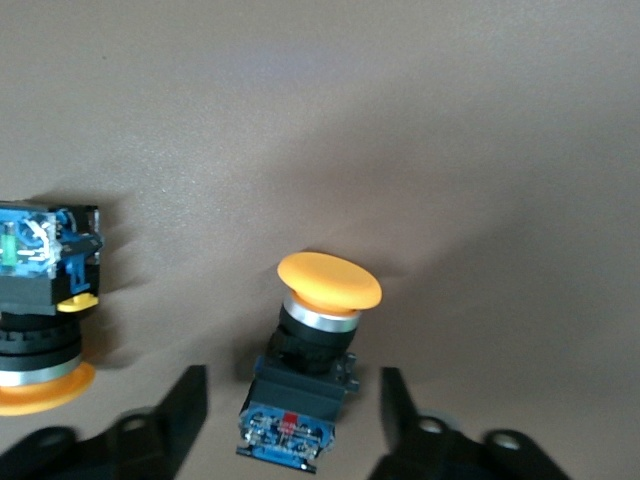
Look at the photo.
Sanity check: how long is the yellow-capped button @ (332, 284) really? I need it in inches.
1.5 in.

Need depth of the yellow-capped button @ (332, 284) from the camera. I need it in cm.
13.4 cm.

